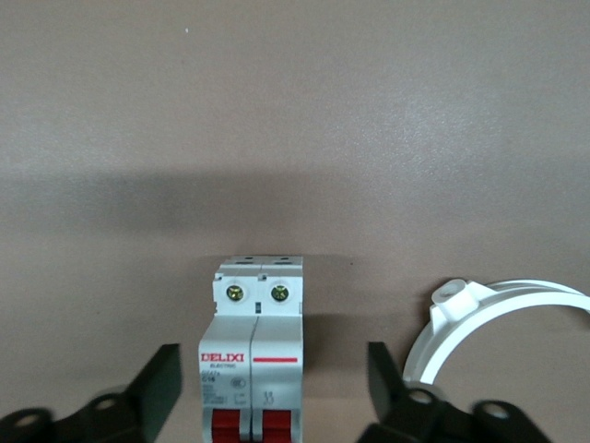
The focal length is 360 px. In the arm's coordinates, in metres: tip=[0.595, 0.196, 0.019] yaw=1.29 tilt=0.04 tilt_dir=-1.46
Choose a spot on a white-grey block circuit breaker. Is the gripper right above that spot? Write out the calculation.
White-grey block circuit breaker: at (253, 370)
Spot straight below the gripper: (273, 352)
Offset right in the image ≈ -0.003 m
Offset up in the image ≈ 0.016 m, ignoring height (the point only appears below the landing spot because of the viewpoint)
Image right, in the arm's axes = (cos(yaw), sin(yaw)) = (cos(1.29), sin(1.29)) = (0.277, 0.961)
Image up, in the arm's axes = (-sin(yaw), cos(yaw)) = (-0.961, 0.277)
Move = offset right · image right + offset up · image up = -0.003 · (0.277, 0.961) + 0.016 · (-0.961, 0.277) = (-0.016, 0.002) m
Target = tip + move = (0.595, 0.196) + (-0.016, 0.002) = (0.579, 0.198) m
Length of the move = √((-0.016)² + 0.002²) = 0.016 m
Lined up (within 0.02 m)? 0.016 < 0.02, so yes
